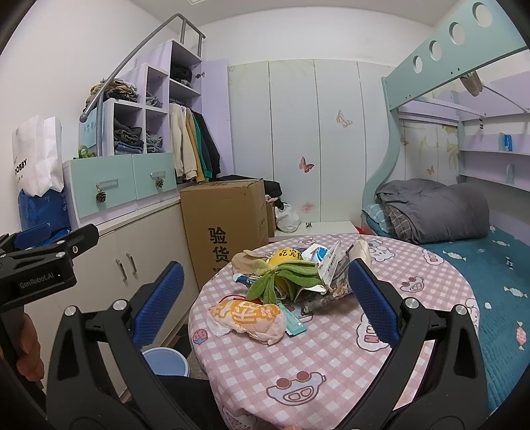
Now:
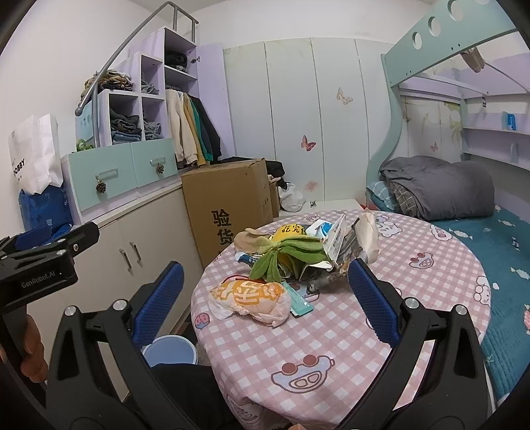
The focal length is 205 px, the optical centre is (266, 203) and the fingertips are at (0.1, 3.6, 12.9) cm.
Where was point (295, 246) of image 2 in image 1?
[291, 271]
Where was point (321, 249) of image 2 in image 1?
[316, 273]
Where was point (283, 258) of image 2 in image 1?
[279, 281]
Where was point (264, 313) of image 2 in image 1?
[261, 332]
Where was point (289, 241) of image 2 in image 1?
[286, 266]
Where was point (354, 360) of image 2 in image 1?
[344, 376]
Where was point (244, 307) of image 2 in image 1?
[242, 326]
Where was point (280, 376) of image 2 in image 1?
[274, 390]
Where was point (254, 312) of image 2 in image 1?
[251, 331]
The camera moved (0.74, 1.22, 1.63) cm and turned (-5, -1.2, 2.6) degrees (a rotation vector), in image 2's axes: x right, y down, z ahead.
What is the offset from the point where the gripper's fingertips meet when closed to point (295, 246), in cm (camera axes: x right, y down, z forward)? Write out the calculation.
Same point in image 1: (291, 271)
Lens distortion: small
With the camera's turn undone = (291, 271) rotated by (5, 1.2, -2.6) degrees = (297, 251)
Disparity in y = 251 - 246 = 5 px, too small to triangulate
Depth ~ 29.7 cm
Right of the camera ~ 4.3 cm
Down from the camera ~ 6.4 cm
Offset = (right, down, depth) - fingertips = (4.3, 6.4, 29.7) - (0.1, 3.6, 12.9) = (4.2, 2.8, 16.8) cm
If I closed now, would that point be between the fingertips? no
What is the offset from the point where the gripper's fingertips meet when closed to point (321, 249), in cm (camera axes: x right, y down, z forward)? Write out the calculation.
Same point in image 1: (316, 273)
Lens distortion: small
With the camera's turn undone = (316, 273) rotated by (5, 1.2, -2.6) degrees = (322, 252)
Disparity in y = 252 - 249 = 3 px, too small to triangulate
Depth ~ 29.4 cm
Right of the camera ~ 8.2 cm
Down from the camera ~ 6.8 cm
Offset = (right, down, depth) - fingertips = (8.2, 6.8, 29.4) - (0.1, 3.6, 12.9) = (8.1, 3.2, 16.5) cm
If I closed now, would that point be between the fingertips? no
